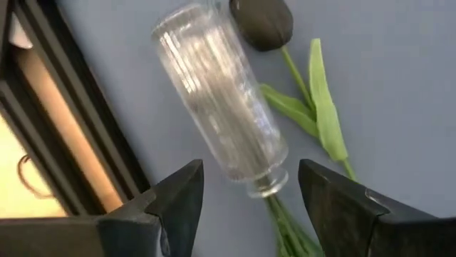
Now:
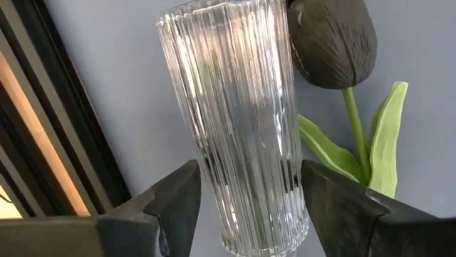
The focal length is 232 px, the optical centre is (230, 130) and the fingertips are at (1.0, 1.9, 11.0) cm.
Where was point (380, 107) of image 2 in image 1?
[308, 59]
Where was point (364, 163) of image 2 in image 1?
[309, 102]
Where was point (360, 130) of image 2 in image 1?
[299, 78]
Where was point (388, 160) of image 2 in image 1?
[325, 98]
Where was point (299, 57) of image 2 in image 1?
[244, 32]
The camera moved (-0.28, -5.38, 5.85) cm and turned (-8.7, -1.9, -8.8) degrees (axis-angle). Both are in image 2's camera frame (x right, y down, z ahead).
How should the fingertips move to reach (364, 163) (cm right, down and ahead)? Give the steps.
In image 1: (309, 102)
Lens distortion: small
Corrected for the turn = (309, 102) rotated by (8.7, 1.9, 8.8) degrees = (326, 79)
Shift in y = 79 - 163 = -84 px
Pixels from centre = 79 - 130 = -51 px
Depth = (focal length * move down - pixels from centre * move ahead) / shift = (232 * (-5.38) - (-51) * 5.85) / (-84) = (-1248.16 - (-298.35)) / (-84) = -949.81 / (-84) = 11.3 cm
Right of the camera = (x - centre x) * depth / focal length = (364 - 230) * 11.3 / 232 = 6.5 cm
Down from the camera = (y - centre y) * depth / focal length = (163 - 130) * 11.3 / 232 = 1.6 cm
From the fingertips = (right, down, depth) - fingertips = (6.5, 1.6, 11.3) - (1.0, 1.9, 11.0) = (5.5, -0.3, 0.3) cm
Would the fingertips close on that exact spot? no
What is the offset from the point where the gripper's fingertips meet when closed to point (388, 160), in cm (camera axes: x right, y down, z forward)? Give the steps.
In image 1: (325, 98)
Lens distortion: small
Corrected for the turn = (325, 98) rotated by (8.7, 1.9, 8.8) degrees = (344, 77)
Shift in y = 77 - 160 = -83 px
Pixels from centre = 77 - 130 = -53 px
Depth = (focal length * move down - pixels from centre * move ahead) / shift = (232 * (-5.38) - (-53) * 5.85) / (-83) = (-1248.16 - (-310.05)) / (-83) = -938.11 / (-83) = 11.3 cm
Right of the camera = (x - centre x) * depth / focal length = (388 - 230) * 11.3 / 232 = 7.7 cm
Down from the camera = (y - centre y) * depth / focal length = (160 - 130) * 11.3 / 232 = 1.5 cm
From the fingertips = (right, down, depth) - fingertips = (7.7, 1.5, 11.3) - (1.0, 1.9, 11.0) = (6.7, -0.4, 0.3) cm
Would the fingertips close on that exact spot? no
